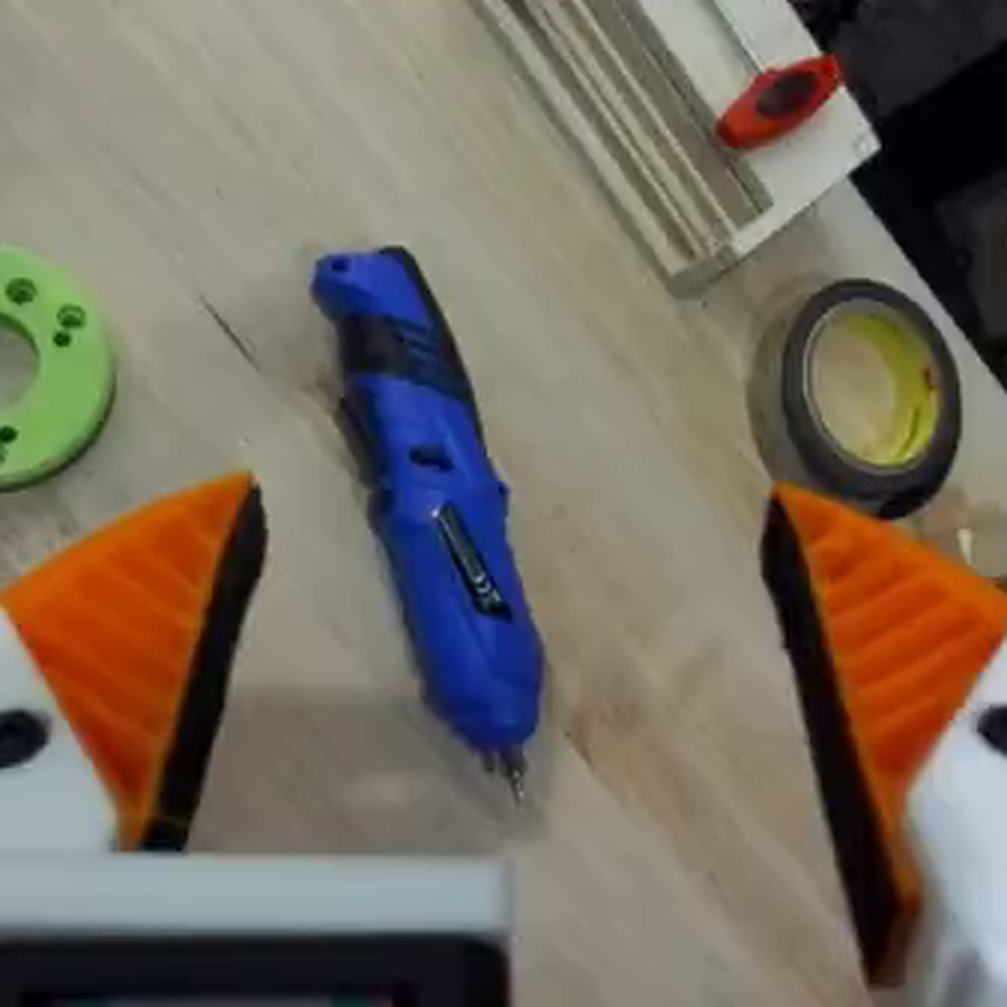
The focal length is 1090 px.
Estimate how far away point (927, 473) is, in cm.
52.5
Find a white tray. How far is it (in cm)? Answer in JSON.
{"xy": [655, 82], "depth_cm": 48.6}
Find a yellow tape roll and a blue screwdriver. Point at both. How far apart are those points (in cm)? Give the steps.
Yellow tape roll: pixel (865, 389), depth ~ 54.7 cm
Blue screwdriver: pixel (431, 533), depth ~ 41.4 cm
Offset across the image ~ 21.9 cm
Depth offset = 54.7 - 41.4 = 13.3 cm
Straight-line distance = sqrt(offset across the image**2 + depth offset**2) = sqrt(21.9**2 + 13.3**2) = 25.6 cm
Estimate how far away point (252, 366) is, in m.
0.441
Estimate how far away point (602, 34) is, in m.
0.481
